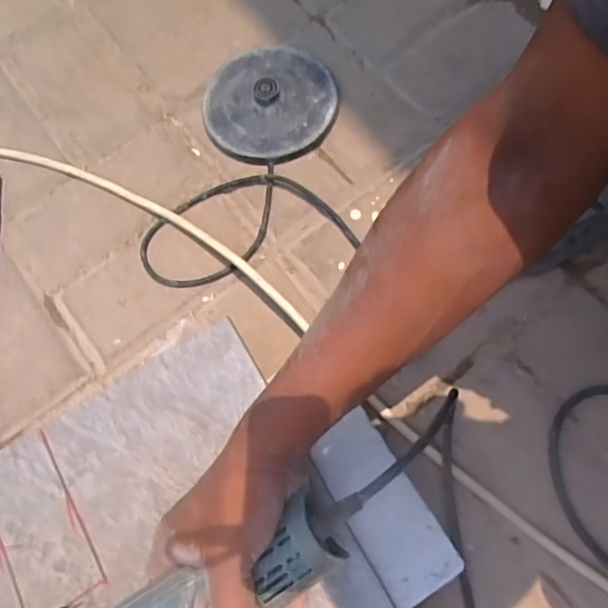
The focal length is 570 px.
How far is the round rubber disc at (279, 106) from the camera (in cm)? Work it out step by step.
Opposite edges: (202, 106), (339, 106)
Real size ≈ 15.3 cm
Size in pixels = 339 − 202 = 137 px
Depth = focal length × real size ÷ size in pixels = 570 × 15.3 ÷ 137 = 63.7 cm
